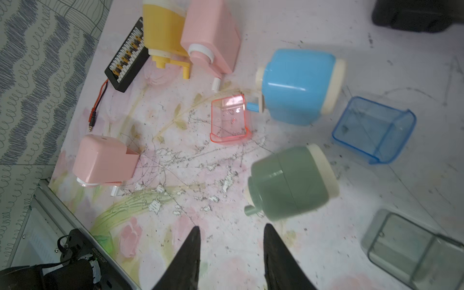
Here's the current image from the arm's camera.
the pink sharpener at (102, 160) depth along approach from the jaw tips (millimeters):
153
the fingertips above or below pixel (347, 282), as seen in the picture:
above
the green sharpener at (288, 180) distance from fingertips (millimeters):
67
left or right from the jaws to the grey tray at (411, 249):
right
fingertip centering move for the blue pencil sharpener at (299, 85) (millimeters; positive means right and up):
(61, 65)
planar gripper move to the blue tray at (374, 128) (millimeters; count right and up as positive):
(167, 17)
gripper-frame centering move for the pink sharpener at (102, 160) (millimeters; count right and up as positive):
(-203, -52)
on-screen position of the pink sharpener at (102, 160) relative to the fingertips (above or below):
above
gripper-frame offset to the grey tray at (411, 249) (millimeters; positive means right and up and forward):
(184, -77, 41)
